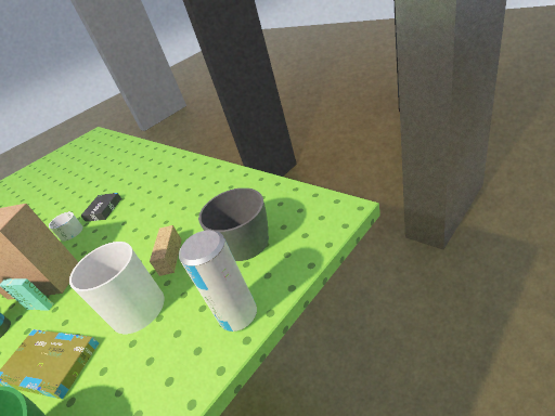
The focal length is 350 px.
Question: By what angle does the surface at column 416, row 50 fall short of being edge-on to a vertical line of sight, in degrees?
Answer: 0

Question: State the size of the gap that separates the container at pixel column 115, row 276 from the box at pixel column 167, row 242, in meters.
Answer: 0.020

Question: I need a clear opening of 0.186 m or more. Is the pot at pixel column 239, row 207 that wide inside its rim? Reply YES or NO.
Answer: NO

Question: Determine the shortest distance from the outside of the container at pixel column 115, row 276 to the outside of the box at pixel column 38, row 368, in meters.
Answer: 0.024

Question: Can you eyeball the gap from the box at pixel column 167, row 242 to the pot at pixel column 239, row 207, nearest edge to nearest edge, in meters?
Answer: 0.071

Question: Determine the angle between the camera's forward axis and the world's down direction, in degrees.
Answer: 53

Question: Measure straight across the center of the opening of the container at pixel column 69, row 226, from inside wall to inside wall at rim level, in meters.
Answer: 0.046

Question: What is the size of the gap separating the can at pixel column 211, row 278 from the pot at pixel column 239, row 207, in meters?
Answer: 0.058

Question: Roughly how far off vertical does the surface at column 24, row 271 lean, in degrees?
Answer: 0

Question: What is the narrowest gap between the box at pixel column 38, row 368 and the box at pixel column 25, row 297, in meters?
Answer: 0.048

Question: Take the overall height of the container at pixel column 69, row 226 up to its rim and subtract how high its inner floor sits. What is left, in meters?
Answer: 0.032

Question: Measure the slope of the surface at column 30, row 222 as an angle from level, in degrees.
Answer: 90

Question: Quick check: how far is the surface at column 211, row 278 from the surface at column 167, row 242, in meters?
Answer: 0.214

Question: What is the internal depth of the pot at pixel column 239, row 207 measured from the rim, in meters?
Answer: 0.071

